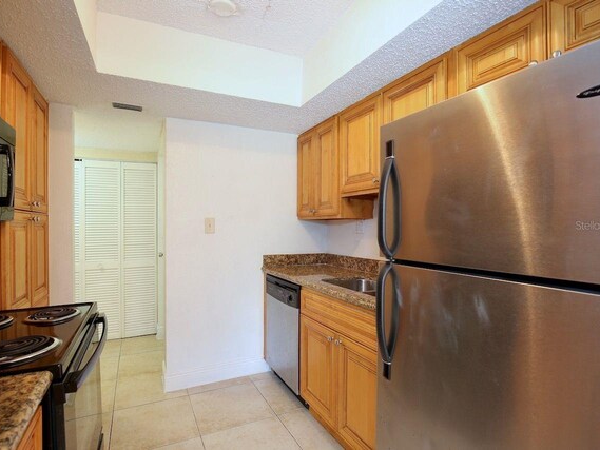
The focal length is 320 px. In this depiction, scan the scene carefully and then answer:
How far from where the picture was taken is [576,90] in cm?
75

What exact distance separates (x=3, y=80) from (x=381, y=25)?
70.7 inches

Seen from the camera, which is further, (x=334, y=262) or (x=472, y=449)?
(x=334, y=262)

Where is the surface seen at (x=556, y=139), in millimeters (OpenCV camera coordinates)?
(605, -202, 783)

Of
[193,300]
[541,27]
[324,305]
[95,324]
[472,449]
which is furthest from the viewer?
[193,300]

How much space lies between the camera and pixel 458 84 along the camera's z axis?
1.52 m

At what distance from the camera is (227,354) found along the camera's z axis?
8.87ft

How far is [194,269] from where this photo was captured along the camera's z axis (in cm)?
260

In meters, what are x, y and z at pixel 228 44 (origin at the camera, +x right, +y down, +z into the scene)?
(-0.47, -1.18, 2.08)

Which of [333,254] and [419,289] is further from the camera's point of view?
[333,254]

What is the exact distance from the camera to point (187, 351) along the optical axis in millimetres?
2560

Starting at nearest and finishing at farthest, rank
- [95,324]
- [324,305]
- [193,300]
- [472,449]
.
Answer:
[472,449]
[95,324]
[324,305]
[193,300]

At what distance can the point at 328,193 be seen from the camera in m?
2.52

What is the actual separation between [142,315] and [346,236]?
2.57 m

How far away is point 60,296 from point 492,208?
2731 millimetres

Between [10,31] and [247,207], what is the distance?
5.88 ft

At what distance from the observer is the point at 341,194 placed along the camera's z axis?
7.77ft

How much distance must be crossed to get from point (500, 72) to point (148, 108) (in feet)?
7.10

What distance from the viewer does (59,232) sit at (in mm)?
2284

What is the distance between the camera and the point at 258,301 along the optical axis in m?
2.84

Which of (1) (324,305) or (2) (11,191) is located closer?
(2) (11,191)

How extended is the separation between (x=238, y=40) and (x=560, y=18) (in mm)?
1662

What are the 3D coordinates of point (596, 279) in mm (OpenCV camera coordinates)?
(644, 119, 724)
